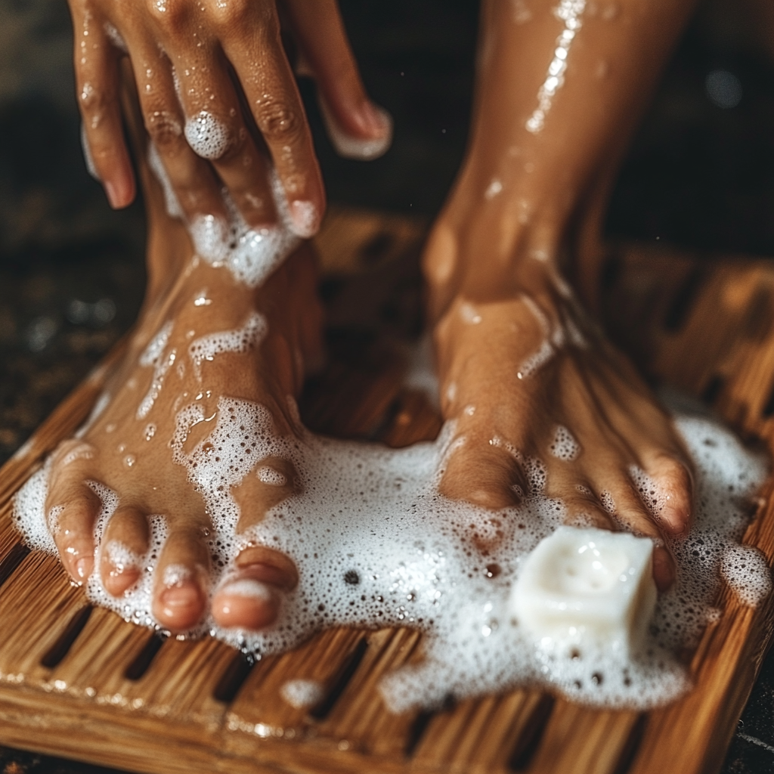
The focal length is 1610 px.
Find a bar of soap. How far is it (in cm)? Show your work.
Location: (586, 588)
Edges: (512, 589), (654, 586)
Apparent span = √((654 − 512)² + (589 − 586)²) = 142 px
True span ≈ 5.5 cm
Distance from the camera = focal length × true span / apparent span = 1610 × 5.5 / 142 = 62.4 cm
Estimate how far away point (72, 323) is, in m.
0.890
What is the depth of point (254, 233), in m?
0.738
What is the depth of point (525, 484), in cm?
68.8
